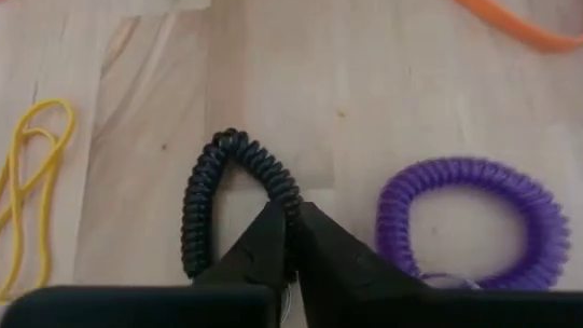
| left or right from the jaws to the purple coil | right |
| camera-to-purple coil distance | 9.7 cm |
